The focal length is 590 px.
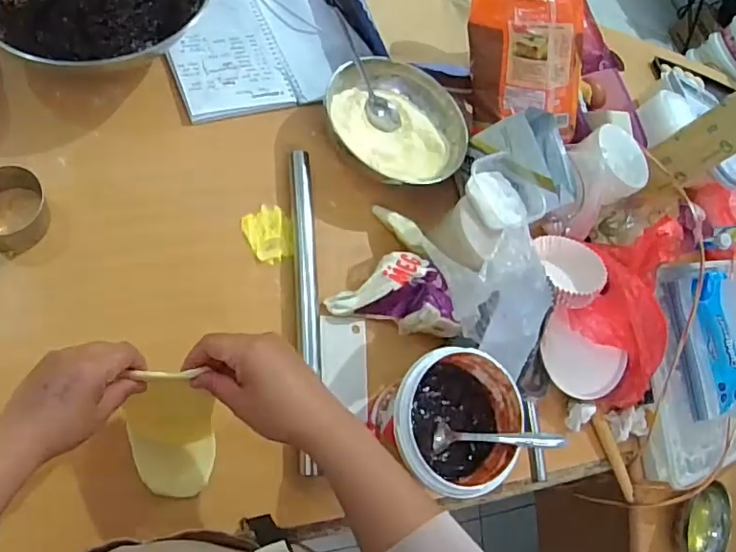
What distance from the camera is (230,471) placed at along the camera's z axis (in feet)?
1.794

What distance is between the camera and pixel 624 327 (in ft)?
2.167

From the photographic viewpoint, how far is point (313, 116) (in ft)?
2.338

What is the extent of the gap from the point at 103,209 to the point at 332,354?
28.9 cm

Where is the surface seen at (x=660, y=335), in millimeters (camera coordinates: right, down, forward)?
(367, 48, 665)

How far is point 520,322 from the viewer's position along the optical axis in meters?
0.578

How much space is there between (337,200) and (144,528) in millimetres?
415

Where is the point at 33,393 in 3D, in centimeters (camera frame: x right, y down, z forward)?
(-24.1, 8.1, 37.2)

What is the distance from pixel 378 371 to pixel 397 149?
0.864ft

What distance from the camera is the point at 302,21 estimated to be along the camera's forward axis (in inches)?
29.43

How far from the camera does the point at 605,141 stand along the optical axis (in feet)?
2.340

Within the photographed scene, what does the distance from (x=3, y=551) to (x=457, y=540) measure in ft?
1.445

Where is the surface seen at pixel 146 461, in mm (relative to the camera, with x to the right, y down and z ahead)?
(-210, 177, 516)

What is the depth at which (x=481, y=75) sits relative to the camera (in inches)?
28.22

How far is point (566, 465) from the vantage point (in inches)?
27.83

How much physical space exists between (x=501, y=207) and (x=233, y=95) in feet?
1.085

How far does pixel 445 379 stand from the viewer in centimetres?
58.5
